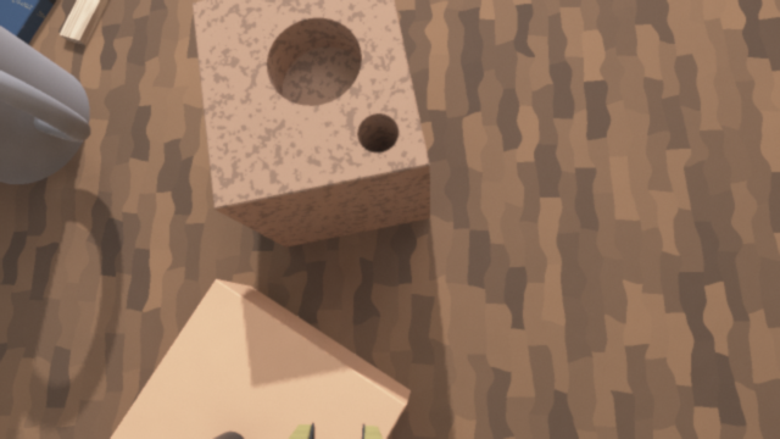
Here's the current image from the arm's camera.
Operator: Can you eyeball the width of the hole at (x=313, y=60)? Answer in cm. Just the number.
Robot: 3
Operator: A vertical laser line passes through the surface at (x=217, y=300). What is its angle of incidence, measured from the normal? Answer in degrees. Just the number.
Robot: 0
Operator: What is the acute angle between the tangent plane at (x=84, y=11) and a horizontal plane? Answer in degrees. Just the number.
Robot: 0
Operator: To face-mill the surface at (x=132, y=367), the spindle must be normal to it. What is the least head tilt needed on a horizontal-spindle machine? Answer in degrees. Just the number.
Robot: 90
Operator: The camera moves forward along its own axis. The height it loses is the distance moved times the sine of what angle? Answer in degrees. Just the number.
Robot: 77
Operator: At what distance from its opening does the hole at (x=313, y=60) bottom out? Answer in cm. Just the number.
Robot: 2
